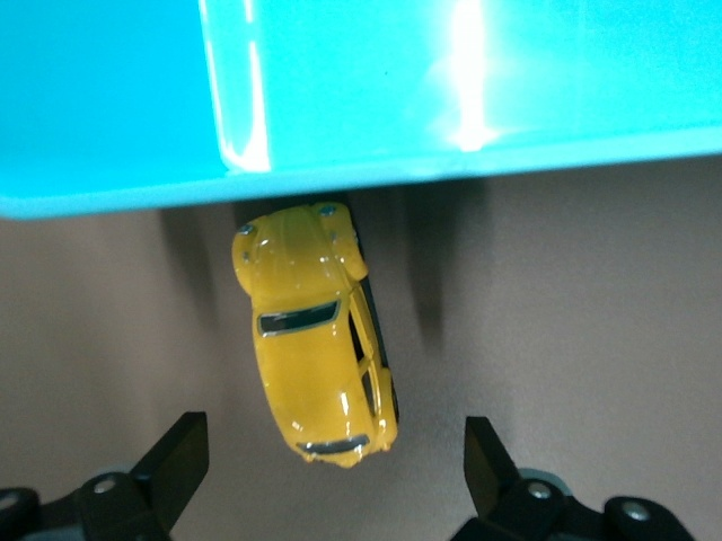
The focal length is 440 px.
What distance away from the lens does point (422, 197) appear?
0.566ft

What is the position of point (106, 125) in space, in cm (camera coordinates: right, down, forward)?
(-6.7, -3.9, 11.3)

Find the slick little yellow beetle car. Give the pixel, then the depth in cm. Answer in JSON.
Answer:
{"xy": [315, 344], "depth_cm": 15.3}

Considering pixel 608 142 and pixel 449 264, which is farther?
pixel 449 264

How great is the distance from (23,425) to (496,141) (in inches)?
9.79

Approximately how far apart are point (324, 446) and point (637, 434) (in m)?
0.132

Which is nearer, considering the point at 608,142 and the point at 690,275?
the point at 608,142

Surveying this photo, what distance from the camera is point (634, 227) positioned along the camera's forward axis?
0.547ft

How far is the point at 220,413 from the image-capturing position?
197 millimetres

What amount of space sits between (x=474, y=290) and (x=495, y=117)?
0.219ft

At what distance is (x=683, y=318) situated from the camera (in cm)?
17.2

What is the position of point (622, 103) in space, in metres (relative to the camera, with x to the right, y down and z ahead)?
(0.095, -0.063, 0.159)

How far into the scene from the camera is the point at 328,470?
0.198 metres

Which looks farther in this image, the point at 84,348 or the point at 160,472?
the point at 84,348

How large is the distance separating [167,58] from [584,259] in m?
0.167

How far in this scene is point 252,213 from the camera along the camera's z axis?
18.0 cm

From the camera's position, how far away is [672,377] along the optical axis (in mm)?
176

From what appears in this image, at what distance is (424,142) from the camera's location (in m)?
0.168
